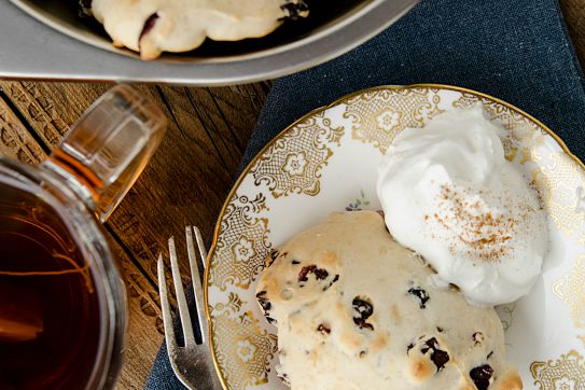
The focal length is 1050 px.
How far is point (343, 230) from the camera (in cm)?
39.1
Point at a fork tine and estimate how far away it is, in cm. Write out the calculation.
Position in the image: (197, 282)
Opposite edges: (189, 226), (204, 343)
Apparent size = √((204 - 189)² + (343 - 226)²) = 118 px
Actual size ≈ 4.7 cm
Depth = focal length · actual size / apparent size = 1050 · 4.7 / 118 = 41.8 cm
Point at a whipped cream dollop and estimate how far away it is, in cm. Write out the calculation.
Position in the image: (463, 207)
Opposite edges: (414, 129), (521, 295)
Apparent size = √((521 - 414)² + (295 - 129)²) = 197 px
Actual size ≈ 7.3 cm
Depth = focal length · actual size / apparent size = 1050 · 7.3 / 197 = 38.9 cm
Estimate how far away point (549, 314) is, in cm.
40.5
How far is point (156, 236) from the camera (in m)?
0.428
